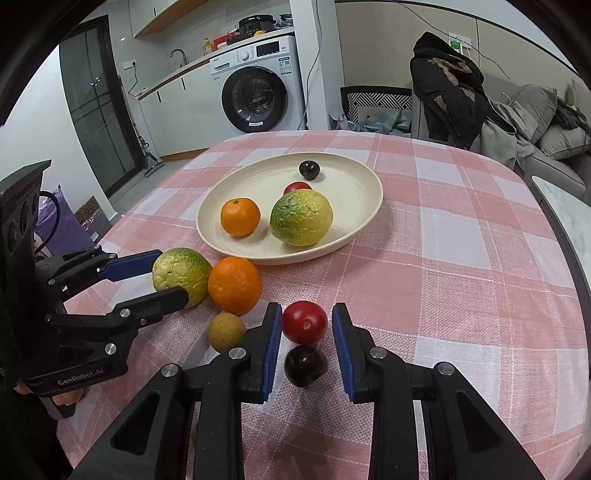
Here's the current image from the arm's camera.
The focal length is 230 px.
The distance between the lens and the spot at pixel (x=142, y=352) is 14.5 cm.
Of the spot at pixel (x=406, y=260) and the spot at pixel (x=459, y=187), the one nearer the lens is the spot at pixel (x=406, y=260).
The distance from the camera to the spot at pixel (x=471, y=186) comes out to 25.5 cm.
